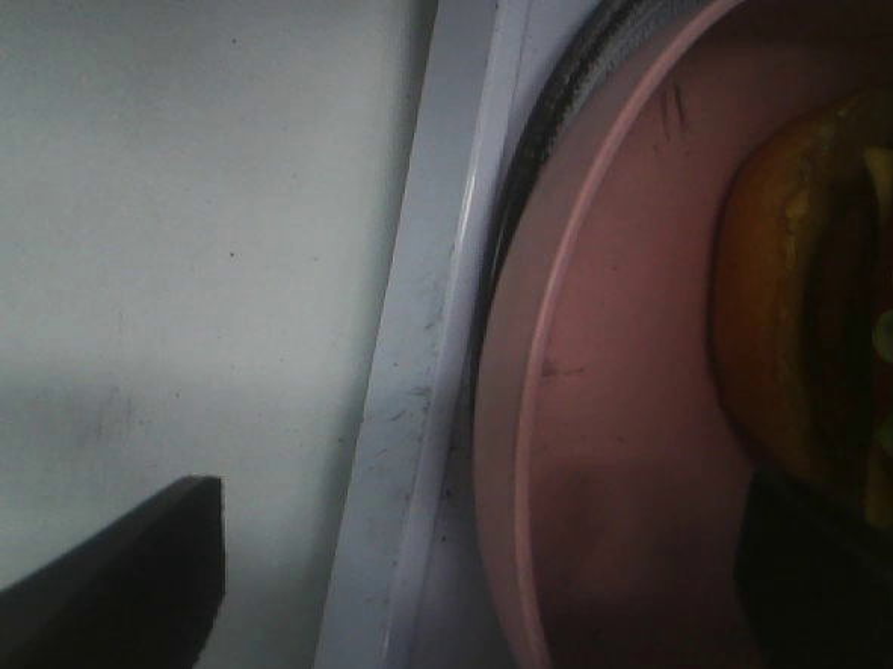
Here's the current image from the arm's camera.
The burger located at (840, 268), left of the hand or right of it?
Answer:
Right.
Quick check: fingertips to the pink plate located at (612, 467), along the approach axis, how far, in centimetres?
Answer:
Approx. 6.8 centimetres.
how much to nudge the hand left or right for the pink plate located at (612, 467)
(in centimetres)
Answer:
3.5 centimetres right.
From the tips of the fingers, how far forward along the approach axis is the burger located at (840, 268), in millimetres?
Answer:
Approx. 72 millimetres.
